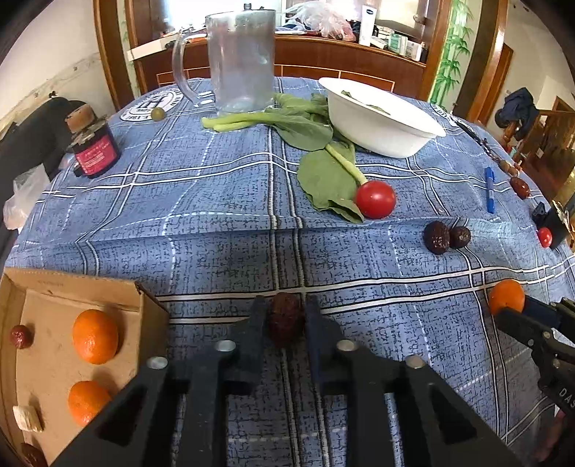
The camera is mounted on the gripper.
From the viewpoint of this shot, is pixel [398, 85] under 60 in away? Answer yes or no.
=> yes
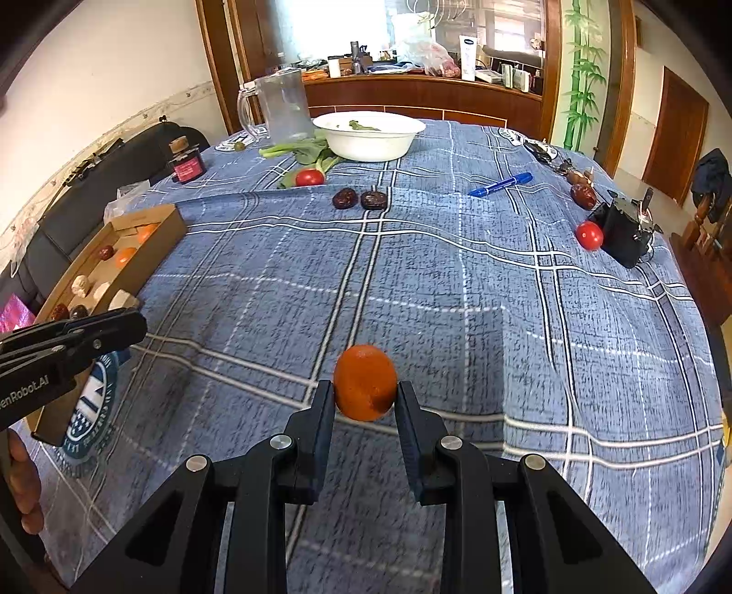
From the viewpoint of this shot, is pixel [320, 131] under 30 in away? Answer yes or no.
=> yes
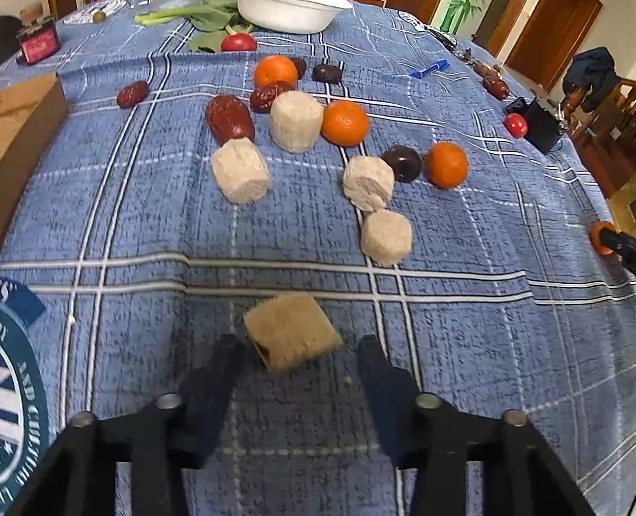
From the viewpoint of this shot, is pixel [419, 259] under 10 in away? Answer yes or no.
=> yes
